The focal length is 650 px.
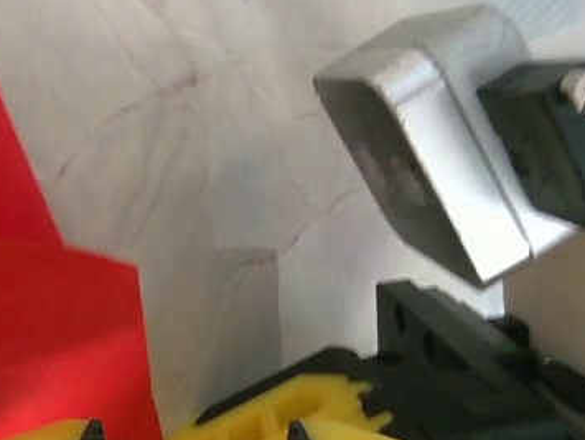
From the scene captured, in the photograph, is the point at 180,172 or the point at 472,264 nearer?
the point at 472,264

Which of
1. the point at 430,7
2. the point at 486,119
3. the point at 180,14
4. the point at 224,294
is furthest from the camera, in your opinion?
the point at 430,7

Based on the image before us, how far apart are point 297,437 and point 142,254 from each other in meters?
0.053

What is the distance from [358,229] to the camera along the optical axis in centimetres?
19.3

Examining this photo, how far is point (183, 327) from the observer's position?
138 mm

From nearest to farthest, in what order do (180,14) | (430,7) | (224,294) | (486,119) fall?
(486,119), (180,14), (224,294), (430,7)

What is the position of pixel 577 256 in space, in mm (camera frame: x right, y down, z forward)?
(47, 6, 117)

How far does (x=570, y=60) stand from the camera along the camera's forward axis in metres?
0.093

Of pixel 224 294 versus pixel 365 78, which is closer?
pixel 365 78

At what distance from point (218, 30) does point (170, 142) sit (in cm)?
2.7

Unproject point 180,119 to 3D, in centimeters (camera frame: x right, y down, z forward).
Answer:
(-2.3, -2.0, 12.9)

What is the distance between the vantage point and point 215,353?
14.8 cm

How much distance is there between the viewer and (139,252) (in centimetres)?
12.5

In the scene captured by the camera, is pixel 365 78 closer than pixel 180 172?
Yes

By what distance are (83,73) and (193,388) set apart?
0.074 m

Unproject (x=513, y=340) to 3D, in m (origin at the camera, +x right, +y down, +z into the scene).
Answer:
(0.045, 0.025, 0.143)

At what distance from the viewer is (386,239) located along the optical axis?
209 millimetres

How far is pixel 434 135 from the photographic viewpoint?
10.0 centimetres

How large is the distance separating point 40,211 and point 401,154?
0.060m

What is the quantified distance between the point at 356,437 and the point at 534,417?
40 mm

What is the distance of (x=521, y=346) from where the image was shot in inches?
5.35

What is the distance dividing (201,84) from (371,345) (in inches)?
4.41

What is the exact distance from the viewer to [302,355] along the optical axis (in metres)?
0.179
